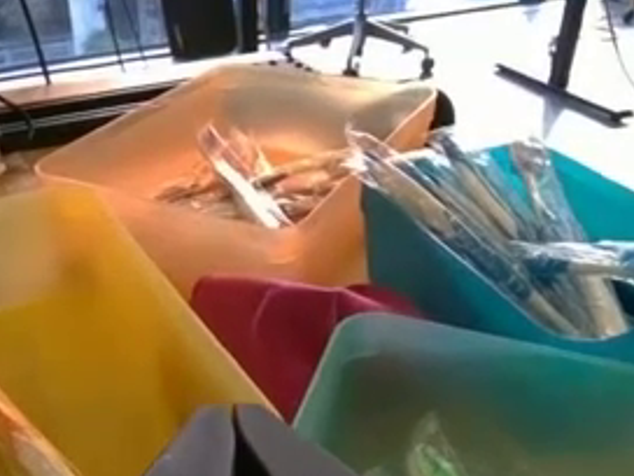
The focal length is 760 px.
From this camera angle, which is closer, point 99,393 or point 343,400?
point 343,400

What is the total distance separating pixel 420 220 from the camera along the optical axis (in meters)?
0.412

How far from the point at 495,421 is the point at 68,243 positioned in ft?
0.852

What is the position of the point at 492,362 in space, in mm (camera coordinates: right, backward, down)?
(70, -323, 51)

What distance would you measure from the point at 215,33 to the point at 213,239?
3.122 metres

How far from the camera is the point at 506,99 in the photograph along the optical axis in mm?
3299

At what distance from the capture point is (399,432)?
13.02 inches

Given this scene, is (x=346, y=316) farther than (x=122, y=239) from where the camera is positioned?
No

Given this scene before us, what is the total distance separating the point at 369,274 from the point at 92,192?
16.7 cm

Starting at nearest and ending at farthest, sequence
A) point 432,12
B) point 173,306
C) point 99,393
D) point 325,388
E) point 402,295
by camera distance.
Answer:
1. point 325,388
2. point 173,306
3. point 99,393
4. point 402,295
5. point 432,12

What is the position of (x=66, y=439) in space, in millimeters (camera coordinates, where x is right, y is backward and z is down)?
(-119, -341, 96)

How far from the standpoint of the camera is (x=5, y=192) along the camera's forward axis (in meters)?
0.572

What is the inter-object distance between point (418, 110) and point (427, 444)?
0.970 ft

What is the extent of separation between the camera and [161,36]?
3.521 meters

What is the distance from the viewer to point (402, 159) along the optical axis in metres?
0.443

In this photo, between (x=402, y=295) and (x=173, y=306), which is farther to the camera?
(x=402, y=295)

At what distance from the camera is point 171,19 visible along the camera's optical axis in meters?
3.307

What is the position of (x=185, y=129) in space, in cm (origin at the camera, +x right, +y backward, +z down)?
(-10.5, -59.7, -8.5)

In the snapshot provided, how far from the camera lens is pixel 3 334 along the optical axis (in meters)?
0.411

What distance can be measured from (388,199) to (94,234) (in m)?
0.166

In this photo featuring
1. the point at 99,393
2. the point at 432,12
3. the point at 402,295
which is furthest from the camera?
the point at 432,12

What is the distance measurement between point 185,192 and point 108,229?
15.0 centimetres

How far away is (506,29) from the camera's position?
13.413ft
